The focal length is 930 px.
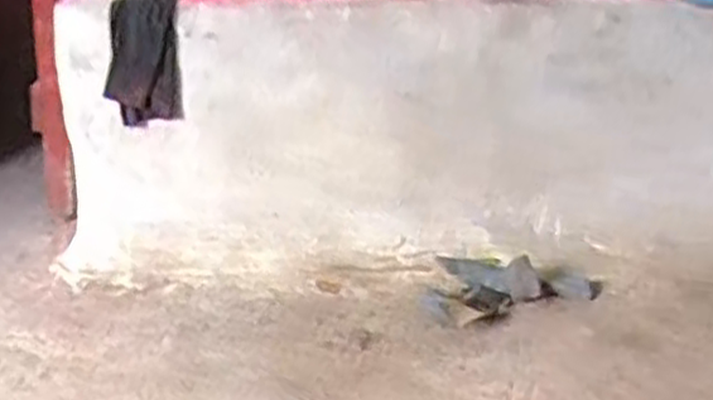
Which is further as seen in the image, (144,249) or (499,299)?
(144,249)

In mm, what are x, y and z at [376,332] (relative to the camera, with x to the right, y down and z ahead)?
(30, 199, 1404)

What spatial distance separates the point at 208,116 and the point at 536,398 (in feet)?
2.258

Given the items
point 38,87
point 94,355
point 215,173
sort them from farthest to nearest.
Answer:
point 38,87 > point 215,173 > point 94,355

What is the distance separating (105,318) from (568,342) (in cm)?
73.3

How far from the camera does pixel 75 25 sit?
58.00 inches

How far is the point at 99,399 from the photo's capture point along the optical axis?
50.73 inches

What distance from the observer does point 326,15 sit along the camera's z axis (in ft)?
4.645

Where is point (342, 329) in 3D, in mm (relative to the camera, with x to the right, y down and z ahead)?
(-21, 198, 1425)

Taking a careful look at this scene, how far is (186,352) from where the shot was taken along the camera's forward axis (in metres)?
1.395

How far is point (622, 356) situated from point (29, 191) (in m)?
1.202

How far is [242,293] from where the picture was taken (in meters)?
1.549

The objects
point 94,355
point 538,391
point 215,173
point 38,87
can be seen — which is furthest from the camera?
point 38,87

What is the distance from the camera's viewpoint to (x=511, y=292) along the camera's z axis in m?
1.462

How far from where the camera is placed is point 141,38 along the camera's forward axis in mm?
1488

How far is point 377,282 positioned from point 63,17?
0.664m

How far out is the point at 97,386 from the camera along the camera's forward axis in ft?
4.319

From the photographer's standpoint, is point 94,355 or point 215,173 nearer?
point 94,355

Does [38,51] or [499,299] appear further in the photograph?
[38,51]

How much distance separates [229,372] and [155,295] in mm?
271

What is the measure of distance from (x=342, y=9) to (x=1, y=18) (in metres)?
0.679

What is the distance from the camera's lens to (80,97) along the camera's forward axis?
153.4 centimetres

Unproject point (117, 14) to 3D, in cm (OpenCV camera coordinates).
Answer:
(-37.5, -29.1, 147.1)
